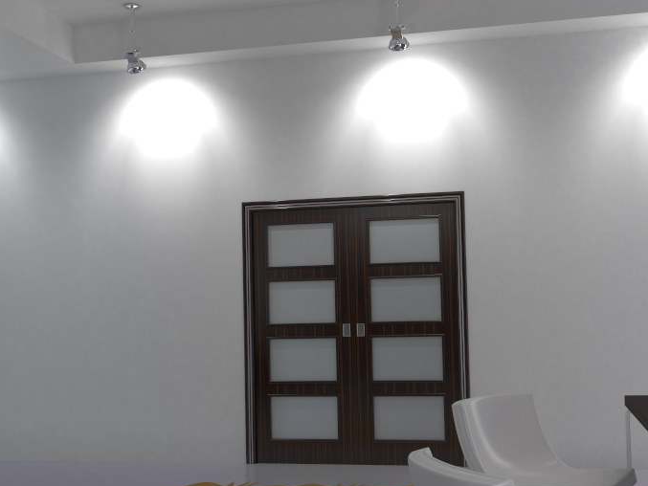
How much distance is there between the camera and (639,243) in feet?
19.8

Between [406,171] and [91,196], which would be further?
[91,196]

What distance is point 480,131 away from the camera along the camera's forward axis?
251 inches

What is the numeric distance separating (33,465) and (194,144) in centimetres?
288

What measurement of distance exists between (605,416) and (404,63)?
9.95 ft

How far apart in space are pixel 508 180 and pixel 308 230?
1590mm

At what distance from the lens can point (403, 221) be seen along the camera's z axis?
6.51m

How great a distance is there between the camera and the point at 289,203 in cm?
669

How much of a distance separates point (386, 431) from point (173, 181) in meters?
2.63

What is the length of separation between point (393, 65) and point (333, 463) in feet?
10.2

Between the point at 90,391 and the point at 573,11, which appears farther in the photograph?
the point at 90,391

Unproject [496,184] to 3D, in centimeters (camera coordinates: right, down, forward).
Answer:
(129, -44, 632)

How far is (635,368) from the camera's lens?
599cm

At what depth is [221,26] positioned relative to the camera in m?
6.62

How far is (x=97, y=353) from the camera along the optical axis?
7.01m

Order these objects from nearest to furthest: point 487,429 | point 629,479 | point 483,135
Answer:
point 629,479, point 487,429, point 483,135

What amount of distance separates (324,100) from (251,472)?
2.90 meters

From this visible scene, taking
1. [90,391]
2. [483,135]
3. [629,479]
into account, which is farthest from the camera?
[90,391]

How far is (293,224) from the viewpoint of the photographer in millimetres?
6709

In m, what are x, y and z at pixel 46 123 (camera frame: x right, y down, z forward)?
(-2.33, -1.00, 7.27)

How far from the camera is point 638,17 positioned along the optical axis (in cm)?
596

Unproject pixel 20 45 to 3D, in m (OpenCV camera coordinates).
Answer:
(-2.24, -1.46, 6.42)

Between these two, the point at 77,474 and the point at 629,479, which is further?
the point at 77,474
